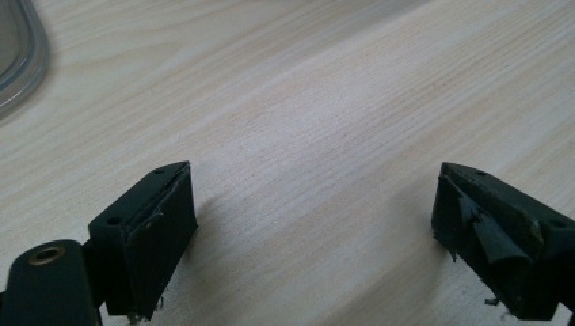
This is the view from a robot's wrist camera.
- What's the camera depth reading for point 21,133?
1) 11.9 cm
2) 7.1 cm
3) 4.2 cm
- 1
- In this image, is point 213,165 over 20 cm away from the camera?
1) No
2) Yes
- 1
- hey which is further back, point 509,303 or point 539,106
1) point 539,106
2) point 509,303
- 1
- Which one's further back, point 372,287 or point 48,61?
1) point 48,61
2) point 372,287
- 1
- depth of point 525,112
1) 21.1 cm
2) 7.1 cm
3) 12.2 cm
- 3
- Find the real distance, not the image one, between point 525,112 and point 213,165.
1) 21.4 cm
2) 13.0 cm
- 2
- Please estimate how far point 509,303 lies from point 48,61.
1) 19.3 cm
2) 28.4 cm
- 1
